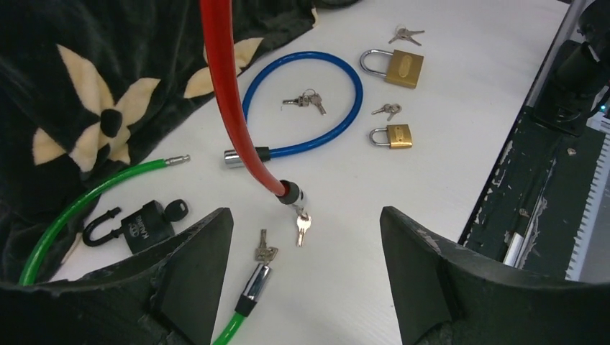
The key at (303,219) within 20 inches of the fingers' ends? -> yes
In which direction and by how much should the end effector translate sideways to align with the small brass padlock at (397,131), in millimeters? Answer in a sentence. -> To be in line with the small brass padlock at (397,131), the fingertips should slide 129 millimeters right.
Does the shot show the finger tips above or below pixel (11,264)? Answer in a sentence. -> In the shot, the finger tips are above pixel (11,264).
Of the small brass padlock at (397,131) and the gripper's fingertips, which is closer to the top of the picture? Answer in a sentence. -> The small brass padlock at (397,131) is closer to the top edge than the gripper's fingertips.
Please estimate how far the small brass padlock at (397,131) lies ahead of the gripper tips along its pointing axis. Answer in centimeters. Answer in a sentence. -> Depth-wise, along the approach, the small brass padlock at (397,131) lies in front of the fingers by 24.9 centimeters.
